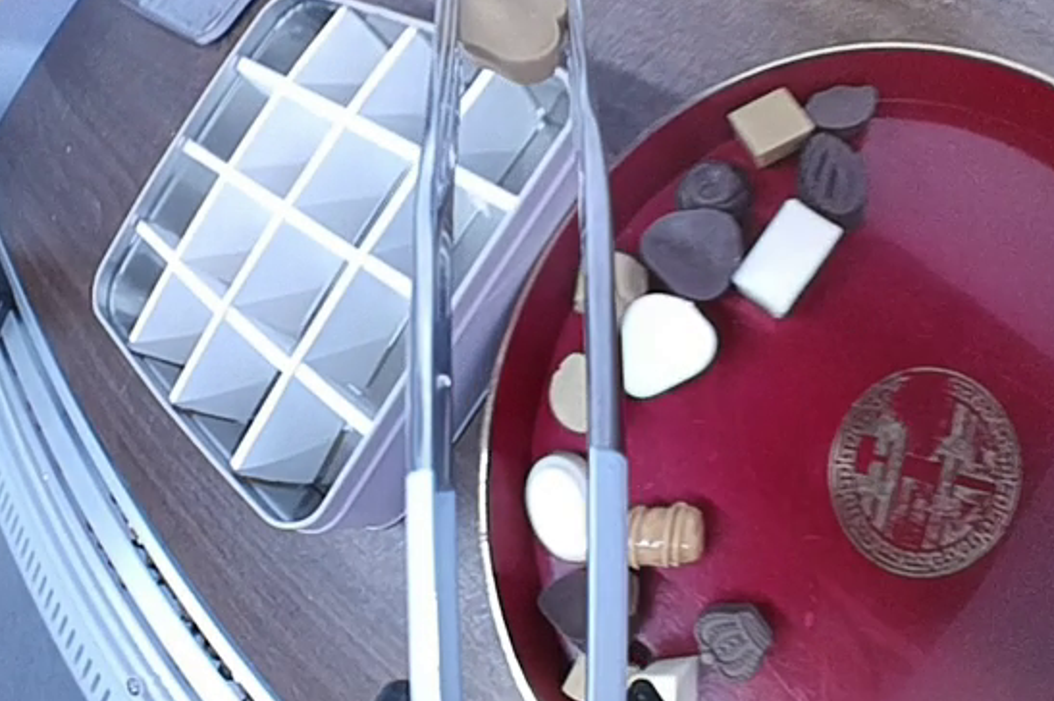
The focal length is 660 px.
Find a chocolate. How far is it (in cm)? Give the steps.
Location: (690, 249)
Endpoints: (640, 255), (742, 255)
Apparent size = 742 - 640 = 102 px
Actual size ≈ 3.5 cm
Distance from the camera = focal length · actual size / apparent size = 660 · 3.5 / 102 = 22.6 cm
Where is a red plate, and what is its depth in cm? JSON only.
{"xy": [906, 696], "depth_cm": 17.1}
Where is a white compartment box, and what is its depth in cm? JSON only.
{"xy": [255, 282], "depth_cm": 24.1}
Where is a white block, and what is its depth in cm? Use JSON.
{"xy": [798, 239], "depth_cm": 20.0}
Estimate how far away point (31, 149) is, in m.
0.444
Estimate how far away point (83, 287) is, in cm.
36.3
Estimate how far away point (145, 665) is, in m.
0.285
